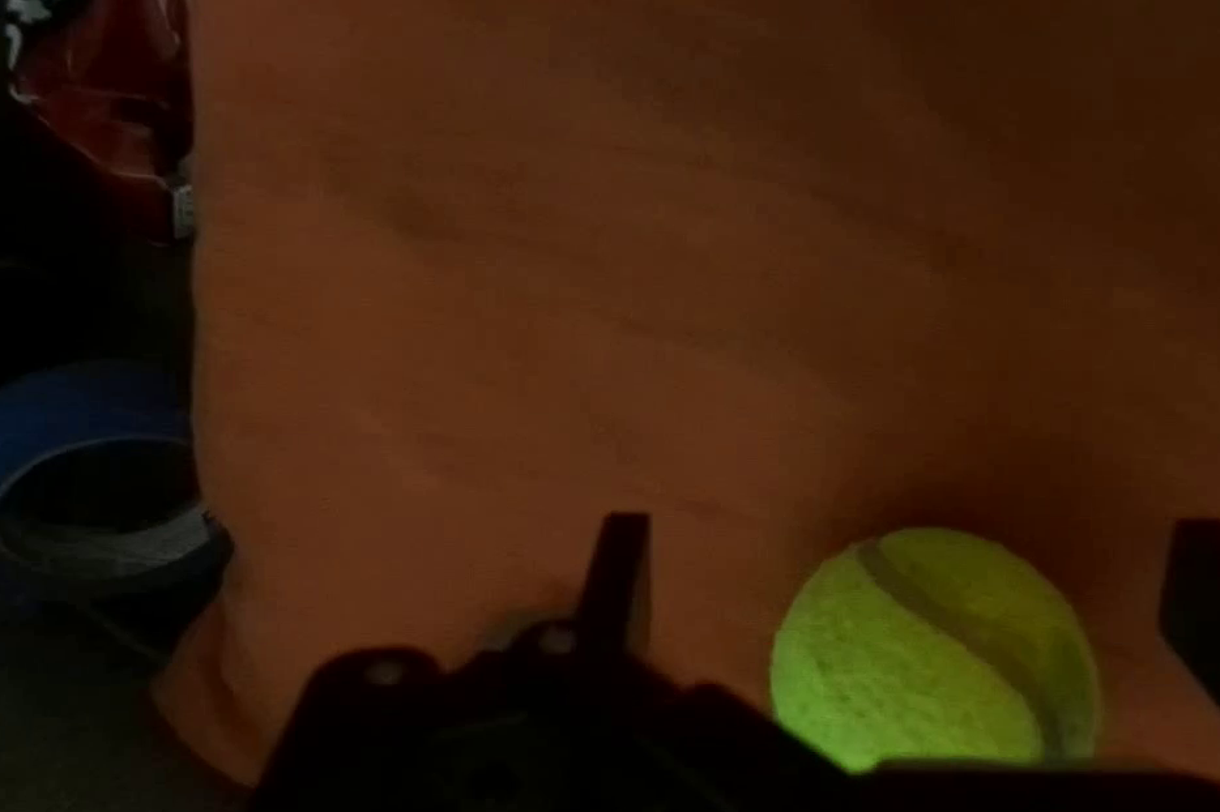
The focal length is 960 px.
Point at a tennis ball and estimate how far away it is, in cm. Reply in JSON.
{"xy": [925, 654], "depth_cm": 16.4}
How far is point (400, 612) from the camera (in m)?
0.24
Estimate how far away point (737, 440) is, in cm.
19.7
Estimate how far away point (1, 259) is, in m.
0.32
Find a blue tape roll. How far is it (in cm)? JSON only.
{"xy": [77, 483], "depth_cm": 36.6}
